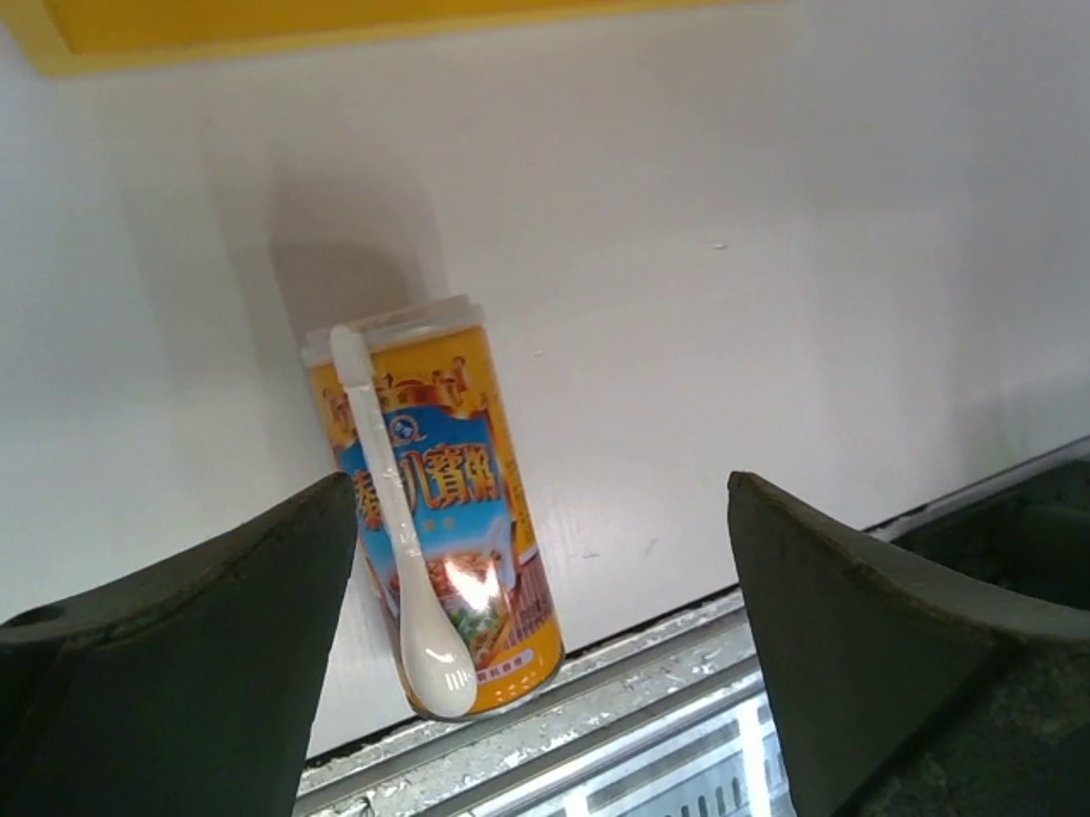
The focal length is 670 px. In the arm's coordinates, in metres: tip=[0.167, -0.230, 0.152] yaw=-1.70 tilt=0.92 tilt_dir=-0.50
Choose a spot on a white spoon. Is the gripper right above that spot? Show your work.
White spoon: pixel (440, 673)
Where the gripper would land: (442, 458)
Offset right in the picture ≈ -0.004 m
Offset up in the picture ≈ -0.070 m
Picture right, in the arm's axes = (cos(yaw), sin(yaw)) = (cos(-1.70), sin(-1.70)) = (-0.129, -0.992)
Picture up, in the arm's axes = (-sin(yaw), cos(yaw)) = (0.992, -0.129)
Move = offset right × picture right + offset up × picture up = -0.004 × (-0.129, -0.992) + (-0.070) × (0.992, -0.129) = (-0.069, 0.013) m
Target = tip + move = (0.167, -0.230) + (-0.069, 0.013) = (0.098, -0.217) m
Length of the move = √((-0.069)² + 0.013²) = 0.070 m
Lined up (within 0.02 m)? 0.070 ≥ 0.02, so no
